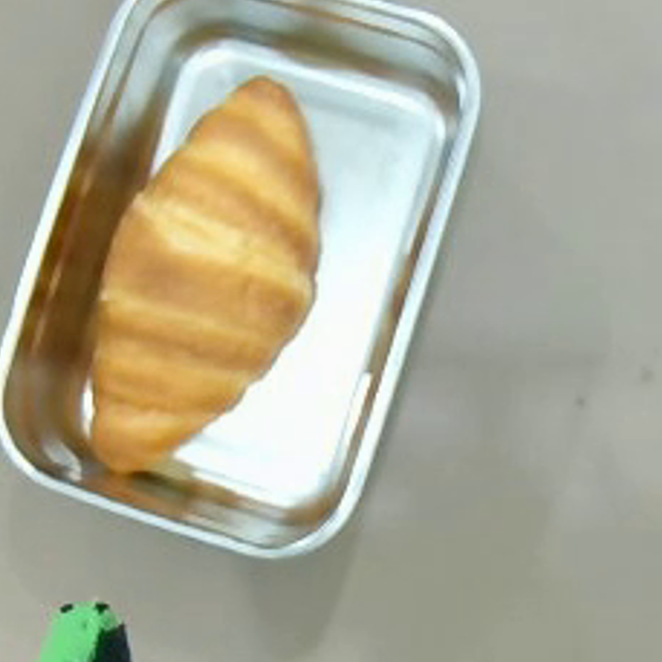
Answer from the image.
The longest measurement of the bread @ (x=215, y=252) is around 11.7 centimeters.
The scene depth at the container @ (x=383, y=73) is 38.2 centimeters.
Measured across, the bread @ (x=215, y=252) comes to 7.0 centimeters.
The distance between the lens and the bread @ (x=215, y=252) is 33.6 centimeters.
